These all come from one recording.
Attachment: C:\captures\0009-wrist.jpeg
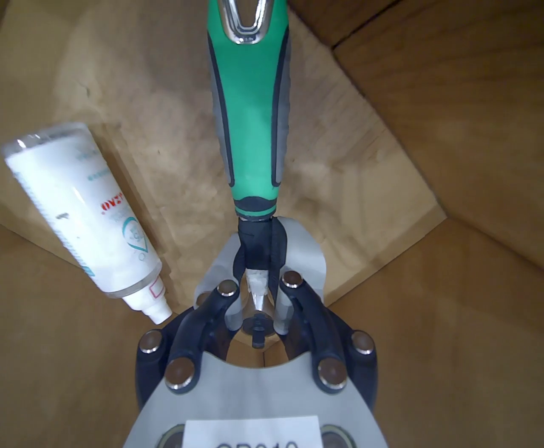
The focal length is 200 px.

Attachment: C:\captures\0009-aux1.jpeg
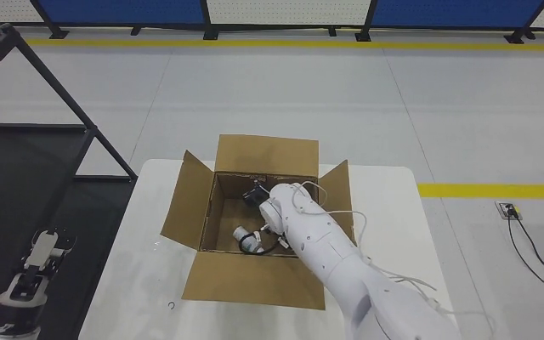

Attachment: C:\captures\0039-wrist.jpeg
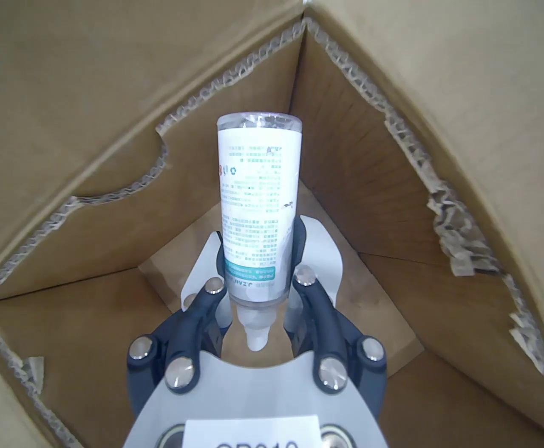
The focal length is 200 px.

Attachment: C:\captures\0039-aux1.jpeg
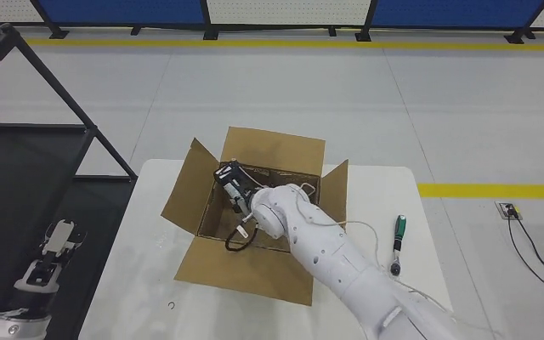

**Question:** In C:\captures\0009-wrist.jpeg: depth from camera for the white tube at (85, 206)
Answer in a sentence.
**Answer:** Measured from the camera, the white tube at (85, 206) is 10 centimeters away.

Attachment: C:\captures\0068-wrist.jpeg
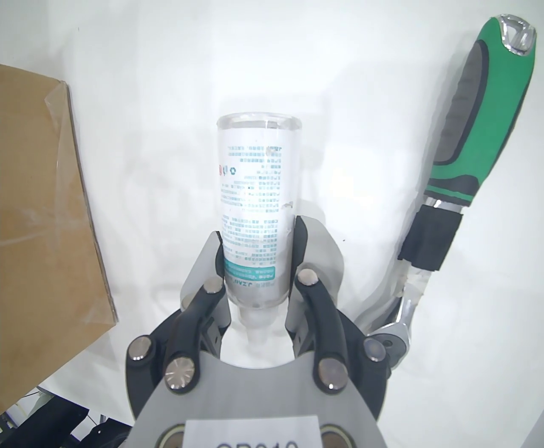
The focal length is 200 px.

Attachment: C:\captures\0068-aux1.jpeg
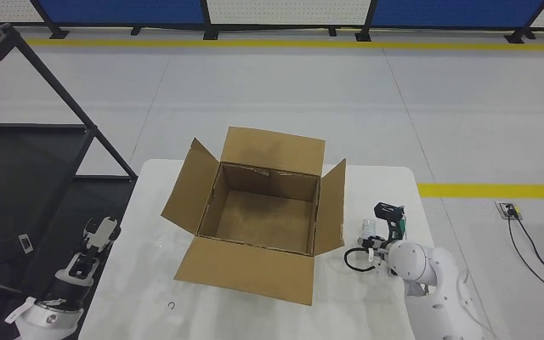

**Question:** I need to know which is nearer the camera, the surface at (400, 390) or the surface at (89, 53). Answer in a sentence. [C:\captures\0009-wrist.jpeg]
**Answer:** Between the surface at (89, 53) and the surface at (400, 390), the nearer to the camera turns out to be the surface at (89, 53).

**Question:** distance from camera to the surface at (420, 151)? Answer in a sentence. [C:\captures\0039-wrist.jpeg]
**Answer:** The range from the camera to the surface at (420, 151) is 8 centimeters.

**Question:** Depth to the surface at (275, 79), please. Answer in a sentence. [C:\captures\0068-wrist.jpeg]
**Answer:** The z-distance from the camera to the surface at (275, 79) is 12 centimeters.

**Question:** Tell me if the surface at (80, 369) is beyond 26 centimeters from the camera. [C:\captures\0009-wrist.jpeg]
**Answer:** nope

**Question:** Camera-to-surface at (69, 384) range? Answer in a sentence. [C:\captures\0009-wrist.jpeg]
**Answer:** The camera is separated from the surface at (69, 384) by 12 centimeters.

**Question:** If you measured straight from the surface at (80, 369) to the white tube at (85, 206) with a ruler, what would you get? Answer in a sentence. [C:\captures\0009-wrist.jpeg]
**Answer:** The Euclidean distance from the surface at (80, 369) to the white tube at (85, 206) measures 11 centimeters.

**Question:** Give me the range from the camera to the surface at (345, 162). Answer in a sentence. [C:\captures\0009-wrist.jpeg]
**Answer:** The camera depth at the surface at (345, 162) is 13 centimeters.

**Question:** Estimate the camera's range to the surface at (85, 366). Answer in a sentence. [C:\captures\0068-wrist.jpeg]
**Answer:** The camera sees the surface at (85, 366) at a depth of 26 centimeters.

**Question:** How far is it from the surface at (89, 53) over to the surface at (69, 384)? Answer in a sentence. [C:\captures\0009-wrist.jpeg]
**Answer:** The Euclidean distance from the surface at (89, 53) to the surface at (69, 384) measures 19 centimeters.

